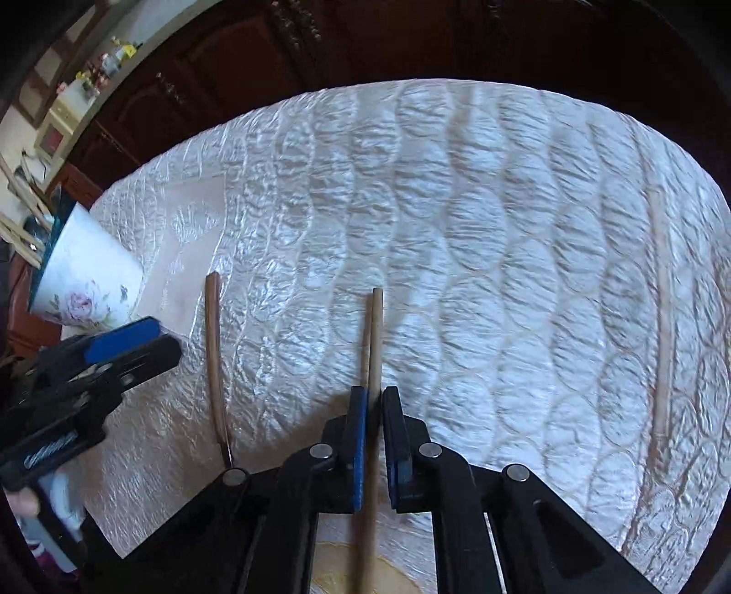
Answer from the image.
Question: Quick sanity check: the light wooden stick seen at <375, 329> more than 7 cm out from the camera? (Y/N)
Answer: Y

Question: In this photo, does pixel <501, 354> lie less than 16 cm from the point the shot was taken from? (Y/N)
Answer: Y

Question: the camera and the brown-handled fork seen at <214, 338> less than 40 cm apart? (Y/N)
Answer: Y

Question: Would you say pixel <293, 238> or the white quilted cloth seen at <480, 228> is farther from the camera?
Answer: pixel <293, 238>

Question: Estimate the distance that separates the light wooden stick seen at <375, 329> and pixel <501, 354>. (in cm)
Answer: 6.2

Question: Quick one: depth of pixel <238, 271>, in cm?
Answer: 17.4

